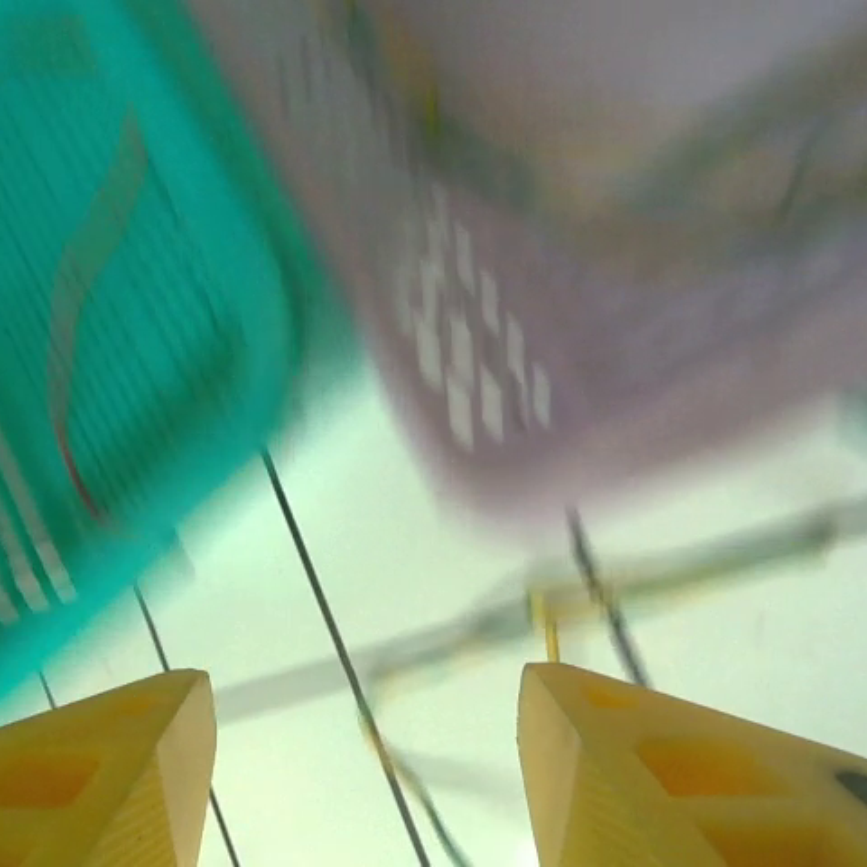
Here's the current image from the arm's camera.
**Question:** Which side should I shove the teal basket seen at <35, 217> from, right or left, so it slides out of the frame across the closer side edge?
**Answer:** Right

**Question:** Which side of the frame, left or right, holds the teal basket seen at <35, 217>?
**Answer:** Left

